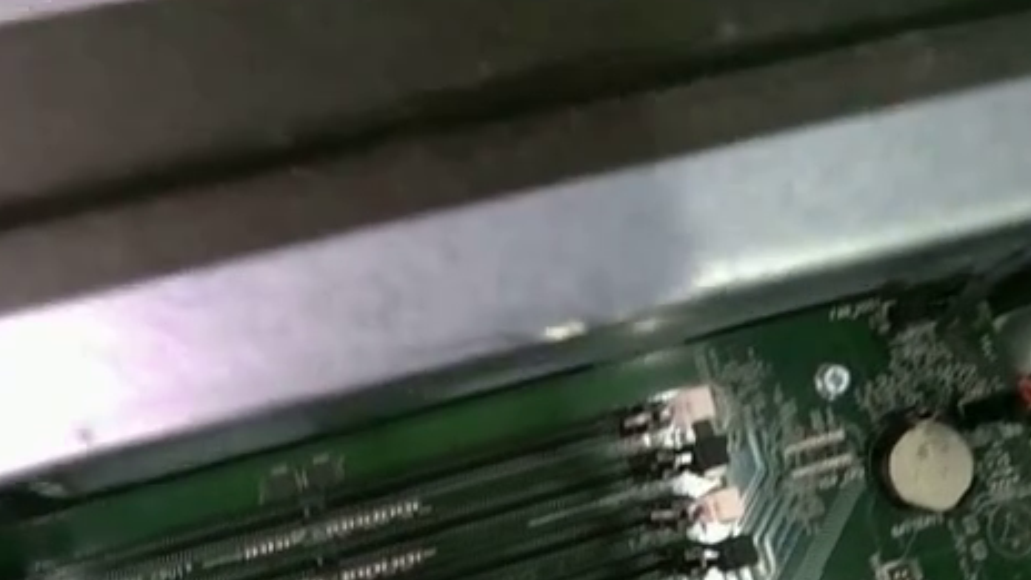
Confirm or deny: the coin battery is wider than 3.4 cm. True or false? false
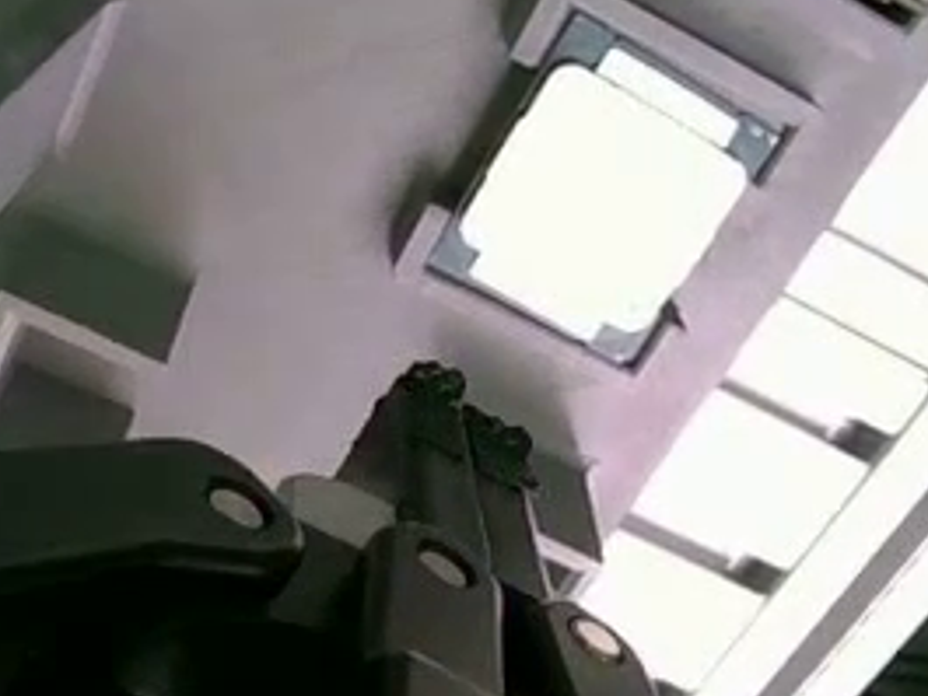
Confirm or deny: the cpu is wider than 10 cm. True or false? false
